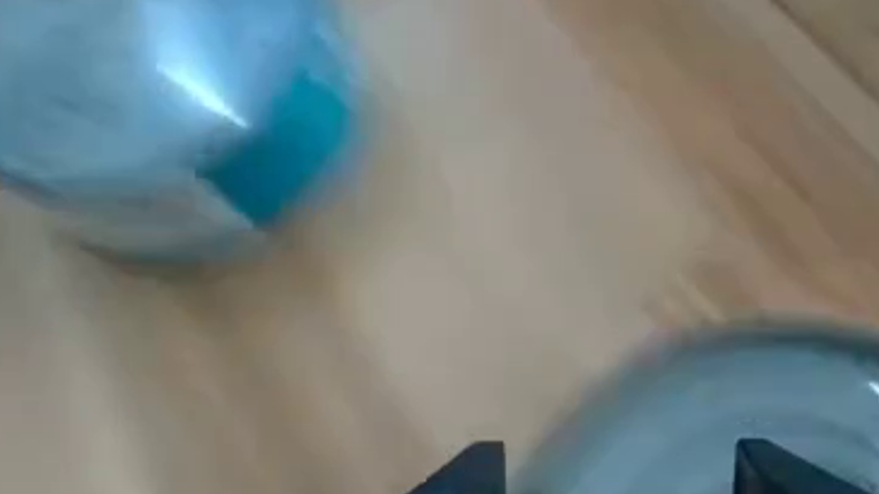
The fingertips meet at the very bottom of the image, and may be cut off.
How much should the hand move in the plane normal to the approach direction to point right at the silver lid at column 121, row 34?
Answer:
Left 10.5 centimeters, up 5.8 centimeters
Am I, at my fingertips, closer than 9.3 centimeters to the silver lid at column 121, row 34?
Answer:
No
